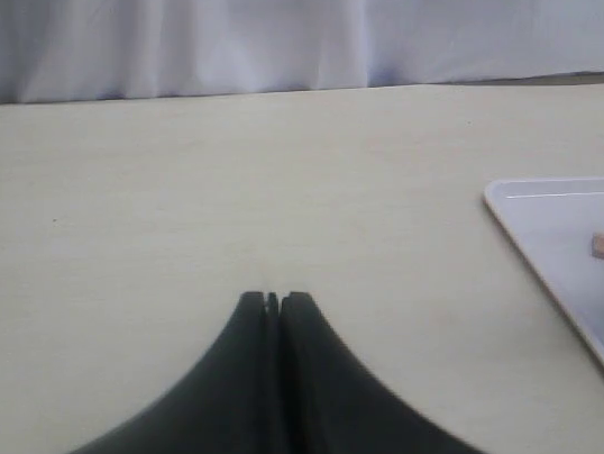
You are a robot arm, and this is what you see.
Figure out whether the point at (318, 206) or the point at (213, 272) is nearer the camera.
1: the point at (213, 272)
2: the point at (318, 206)
1
From the point at (541, 46), how far is the point at (395, 237)?
1: 122.7 cm
2: 218.9 cm
3: 38.5 cm
4: 68.8 cm
3
How far off is the point at (213, 272) from the point at (255, 282)?
1: 1.7 cm
2: 3.1 cm
2
the depth at the point at (541, 46)?
1: 104.5 cm
2: 162.9 cm
3: 67.0 cm
3
How far would I have to move to get from the point at (331, 73) to the point at (342, 126) in a straight line?
1: 6.2 cm
2: 3.8 cm
3: 16.5 cm
4: 10.1 cm
4
From where the camera is, is the point at (331, 73) the more distant one compared to the point at (395, 237)?
1: Yes
2: No
1
Which has the lower depth value, the point at (255, 282) or the point at (342, 126)?
1: the point at (255, 282)
2: the point at (342, 126)
1
